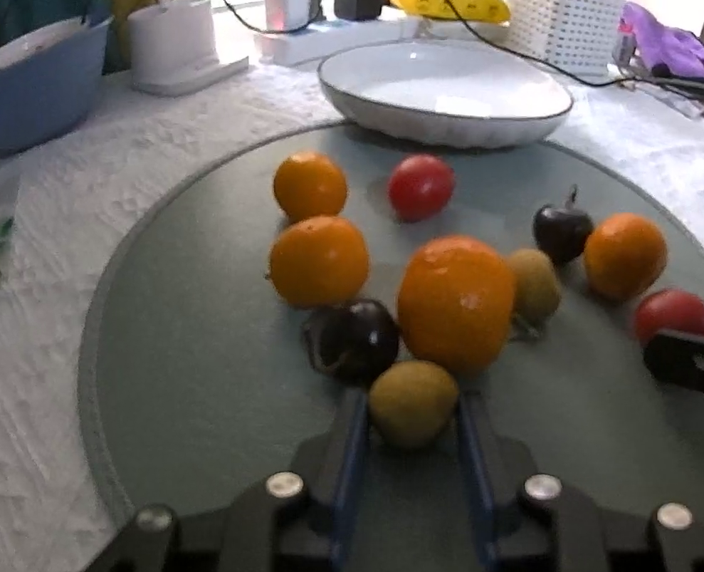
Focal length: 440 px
| depth reading for the spot at pixel (539, 402) (centimetres) | 14 |
| depth reading for the spot at pixel (45, 377) (centimetres) | 14 |
| depth reading for the spot at pixel (584, 257) (centimetres) | 16 |
| depth reading for the spot at pixel (690, 46) (centimetres) | 43 |
